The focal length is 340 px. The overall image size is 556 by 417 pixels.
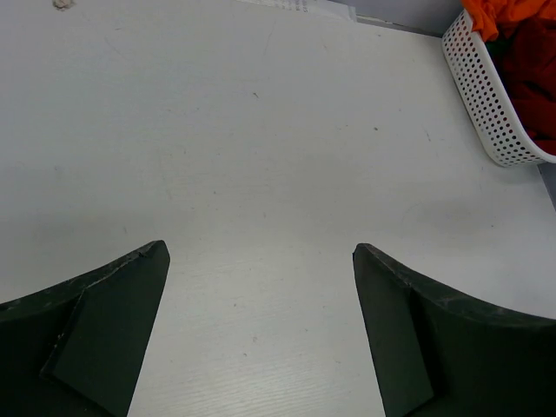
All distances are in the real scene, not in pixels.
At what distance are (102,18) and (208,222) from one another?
0.992ft

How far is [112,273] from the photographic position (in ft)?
0.341

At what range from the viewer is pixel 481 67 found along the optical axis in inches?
23.29

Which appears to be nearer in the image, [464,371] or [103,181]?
[464,371]

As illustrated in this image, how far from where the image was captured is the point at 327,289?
44.1 centimetres

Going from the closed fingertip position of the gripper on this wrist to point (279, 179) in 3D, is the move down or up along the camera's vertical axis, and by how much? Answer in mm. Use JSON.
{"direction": "up", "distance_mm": 61}

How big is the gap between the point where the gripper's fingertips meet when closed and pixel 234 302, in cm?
26.3

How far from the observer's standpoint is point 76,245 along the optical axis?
0.354 m

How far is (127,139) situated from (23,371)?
37.9 cm

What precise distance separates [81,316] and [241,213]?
34.5 cm

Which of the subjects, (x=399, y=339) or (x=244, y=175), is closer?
(x=399, y=339)

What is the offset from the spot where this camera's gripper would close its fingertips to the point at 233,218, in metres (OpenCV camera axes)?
(-0.042, -0.008, 0.274)

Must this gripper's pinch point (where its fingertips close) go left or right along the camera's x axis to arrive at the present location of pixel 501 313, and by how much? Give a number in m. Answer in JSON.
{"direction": "right", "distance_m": 0.056}

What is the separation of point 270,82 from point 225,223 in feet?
0.759

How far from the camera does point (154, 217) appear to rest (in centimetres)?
39.0

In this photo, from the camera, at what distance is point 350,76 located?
0.568 meters

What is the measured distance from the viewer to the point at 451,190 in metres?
0.574

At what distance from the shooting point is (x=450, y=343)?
2.70 inches

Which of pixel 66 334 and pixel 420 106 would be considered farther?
pixel 420 106

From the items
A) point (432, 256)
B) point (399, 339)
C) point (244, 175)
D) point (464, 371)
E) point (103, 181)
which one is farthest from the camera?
point (432, 256)

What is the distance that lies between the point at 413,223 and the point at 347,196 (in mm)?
120

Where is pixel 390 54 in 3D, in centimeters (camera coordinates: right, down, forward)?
(21.8, -28.9, 62.0)

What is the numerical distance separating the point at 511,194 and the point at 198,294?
0.597 metres

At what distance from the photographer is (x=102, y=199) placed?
0.376 metres

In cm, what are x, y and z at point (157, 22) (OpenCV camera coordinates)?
(-15.7, -26.2, 46.7)

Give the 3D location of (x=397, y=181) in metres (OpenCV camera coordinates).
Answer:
(0.199, -0.048, 0.536)

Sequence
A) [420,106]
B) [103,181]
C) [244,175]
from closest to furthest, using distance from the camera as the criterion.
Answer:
[103,181] < [244,175] < [420,106]
